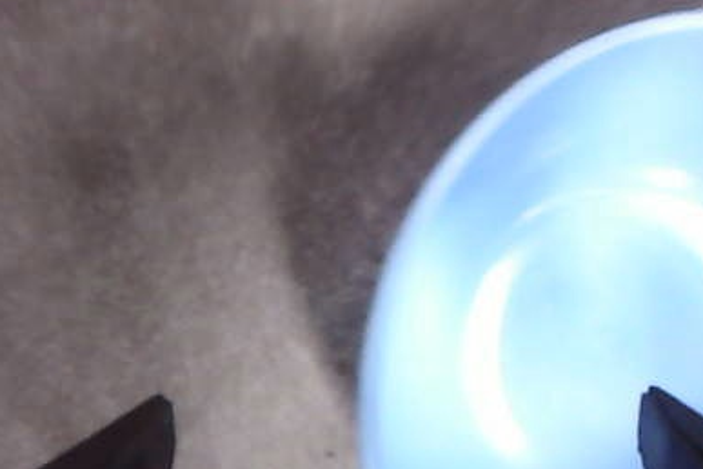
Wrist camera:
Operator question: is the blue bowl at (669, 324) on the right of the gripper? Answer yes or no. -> yes
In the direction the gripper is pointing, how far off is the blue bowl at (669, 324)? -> 66 millimetres forward.
